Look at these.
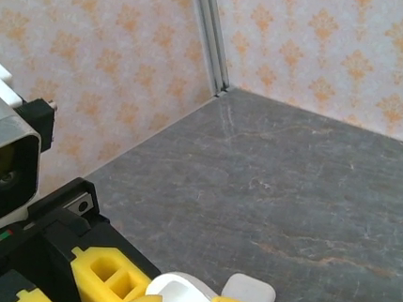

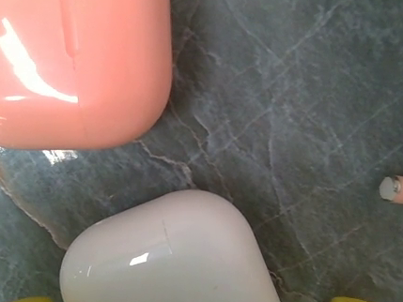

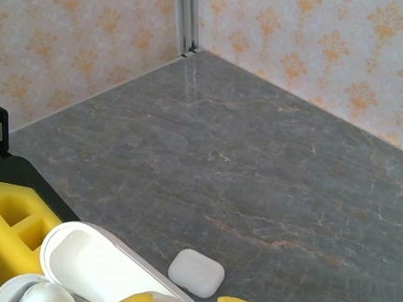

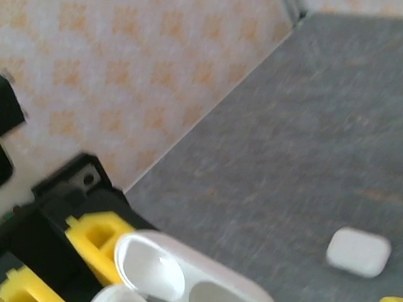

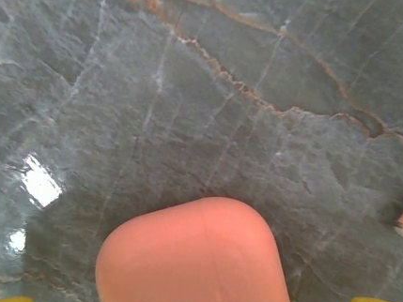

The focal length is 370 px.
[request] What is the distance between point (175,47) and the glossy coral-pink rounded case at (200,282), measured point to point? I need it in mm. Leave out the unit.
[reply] 58
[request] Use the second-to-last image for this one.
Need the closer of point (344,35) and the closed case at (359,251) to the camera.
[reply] closed case at (359,251)
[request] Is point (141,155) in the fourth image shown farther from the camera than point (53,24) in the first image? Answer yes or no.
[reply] Yes
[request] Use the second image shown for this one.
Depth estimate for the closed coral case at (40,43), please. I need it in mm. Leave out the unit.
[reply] 62
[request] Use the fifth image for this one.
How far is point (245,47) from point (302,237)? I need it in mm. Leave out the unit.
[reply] 53
